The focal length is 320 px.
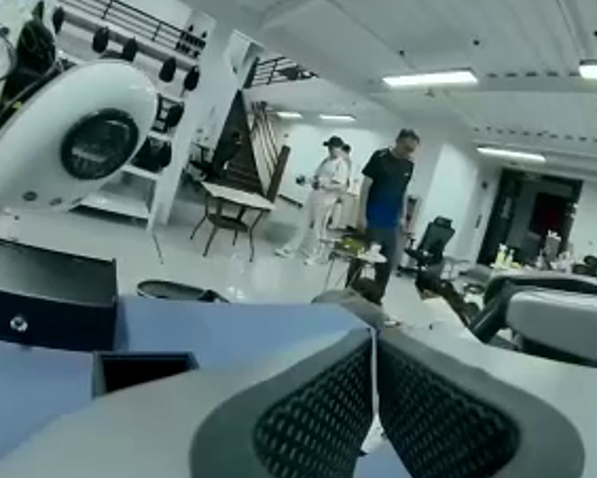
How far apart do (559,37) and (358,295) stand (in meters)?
2.598

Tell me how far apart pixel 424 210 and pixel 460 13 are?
2.969m

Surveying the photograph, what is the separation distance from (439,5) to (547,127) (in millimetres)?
2763

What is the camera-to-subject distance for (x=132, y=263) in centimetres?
251.8

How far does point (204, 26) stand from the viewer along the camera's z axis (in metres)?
3.798

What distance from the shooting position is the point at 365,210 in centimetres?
255.4

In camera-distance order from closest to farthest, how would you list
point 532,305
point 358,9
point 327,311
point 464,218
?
point 532,305, point 327,311, point 358,9, point 464,218

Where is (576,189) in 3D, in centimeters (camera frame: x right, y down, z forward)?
(427.1, -61.0, 374.9)

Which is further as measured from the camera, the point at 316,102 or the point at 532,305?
the point at 316,102

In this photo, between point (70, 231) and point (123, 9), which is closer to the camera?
point (70, 231)

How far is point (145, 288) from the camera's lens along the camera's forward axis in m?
2.085

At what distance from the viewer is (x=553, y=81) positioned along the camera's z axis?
2279mm

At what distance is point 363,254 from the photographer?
7.341 ft

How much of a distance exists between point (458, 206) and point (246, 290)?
3418 millimetres

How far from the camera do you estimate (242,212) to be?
359.3 centimetres

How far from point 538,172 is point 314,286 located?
3.883m

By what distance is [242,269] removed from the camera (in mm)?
3162

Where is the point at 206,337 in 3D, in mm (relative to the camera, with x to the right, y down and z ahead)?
(-149, 159, 525)

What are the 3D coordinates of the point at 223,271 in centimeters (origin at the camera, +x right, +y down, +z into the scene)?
(-68.1, 30.3, 297.3)

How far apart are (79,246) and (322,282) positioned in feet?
7.475

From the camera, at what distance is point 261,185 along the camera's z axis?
201.24 inches

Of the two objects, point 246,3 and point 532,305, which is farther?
point 246,3

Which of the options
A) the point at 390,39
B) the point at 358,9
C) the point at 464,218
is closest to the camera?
the point at 358,9
